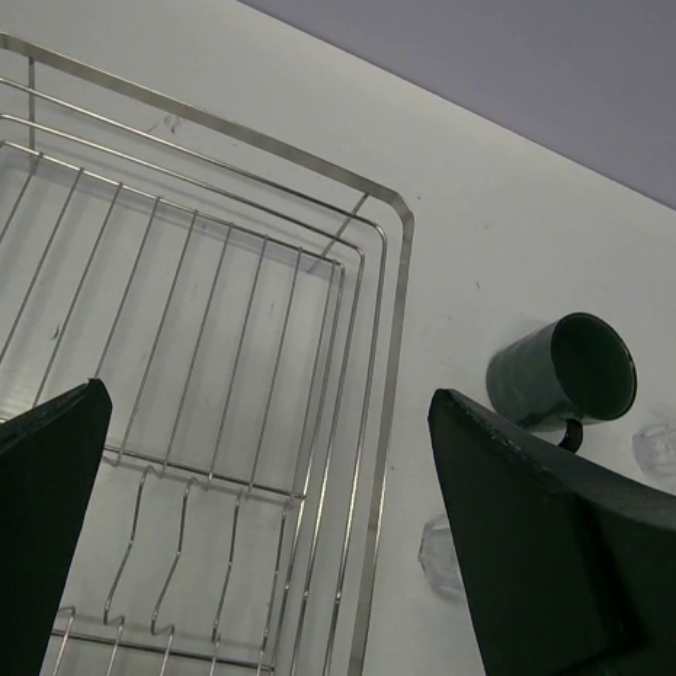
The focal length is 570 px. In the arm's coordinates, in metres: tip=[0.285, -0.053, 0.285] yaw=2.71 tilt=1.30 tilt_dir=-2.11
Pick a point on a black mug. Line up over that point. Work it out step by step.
Black mug: at (535, 391)
Where the gripper would land: (134, 498)
Offset right in the image ≈ 0.301 m
Offset up in the image ≈ 0.093 m
Image right, in the arm's axes = (cos(yaw), sin(yaw)) = (cos(2.71), sin(2.71)) = (-0.908, 0.418)
Image up, in the arm's axes = (-sin(yaw), cos(yaw)) = (-0.418, -0.908)
Move = offset right × image right + offset up × image up = 0.301 × (-0.908, 0.418) + 0.093 × (-0.418, -0.908) = (-0.312, 0.041) m
Target = tip + move = (0.285, -0.053) + (-0.312, 0.041) = (-0.027, -0.012) m
Distance to move = √((-0.312)² + 0.041²) = 0.315 m
Lined up before the move (within 0.02 m)? 0.315 ≥ 0.02, so no
